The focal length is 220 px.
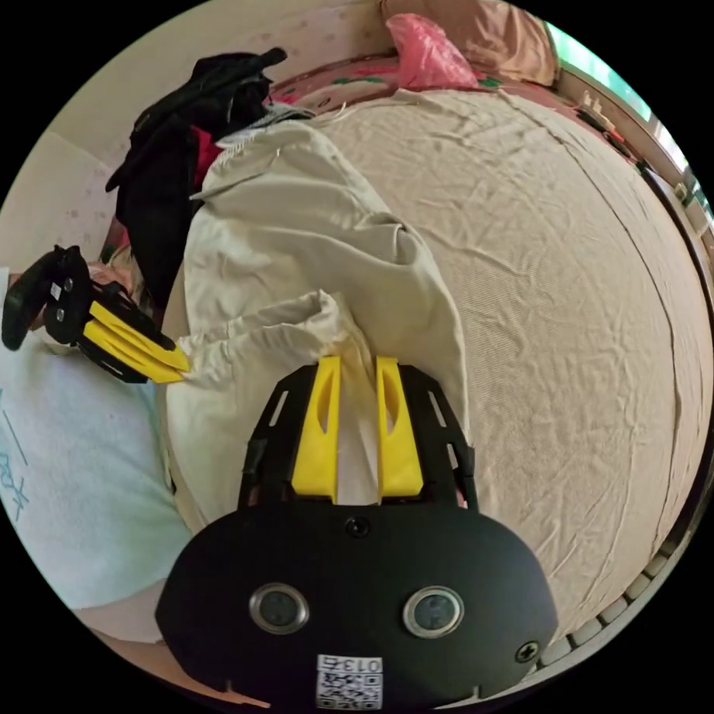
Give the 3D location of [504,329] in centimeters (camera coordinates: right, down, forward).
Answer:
(13.1, -2.5, 16.5)

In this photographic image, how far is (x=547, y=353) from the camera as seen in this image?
0.500 feet

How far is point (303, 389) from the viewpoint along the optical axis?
9.4cm

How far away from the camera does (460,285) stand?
179 mm

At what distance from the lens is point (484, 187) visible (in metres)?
0.181

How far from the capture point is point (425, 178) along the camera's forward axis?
0.657ft

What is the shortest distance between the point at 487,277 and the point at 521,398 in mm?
114

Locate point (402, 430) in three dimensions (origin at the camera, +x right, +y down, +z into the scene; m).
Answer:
(0.017, 0.027, 0.076)

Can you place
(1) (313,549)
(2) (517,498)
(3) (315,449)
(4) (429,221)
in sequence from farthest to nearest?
1. (4) (429,221)
2. (2) (517,498)
3. (3) (315,449)
4. (1) (313,549)

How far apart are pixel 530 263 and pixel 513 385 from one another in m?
0.124

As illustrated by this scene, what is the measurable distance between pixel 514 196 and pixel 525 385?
21.4 cm

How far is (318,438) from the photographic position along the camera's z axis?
0.073 meters

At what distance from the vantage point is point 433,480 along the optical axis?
0.059 metres

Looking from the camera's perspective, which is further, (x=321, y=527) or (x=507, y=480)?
(x=507, y=480)

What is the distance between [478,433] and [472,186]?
0.265 metres

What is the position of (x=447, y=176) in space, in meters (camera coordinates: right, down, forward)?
(0.108, -0.216, 0.193)

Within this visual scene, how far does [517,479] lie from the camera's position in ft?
0.473

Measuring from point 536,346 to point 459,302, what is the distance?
83 millimetres

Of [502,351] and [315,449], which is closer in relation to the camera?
[315,449]

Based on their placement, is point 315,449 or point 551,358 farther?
point 551,358

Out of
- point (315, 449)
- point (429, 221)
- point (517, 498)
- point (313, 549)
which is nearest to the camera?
point (313, 549)

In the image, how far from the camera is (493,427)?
0.517ft
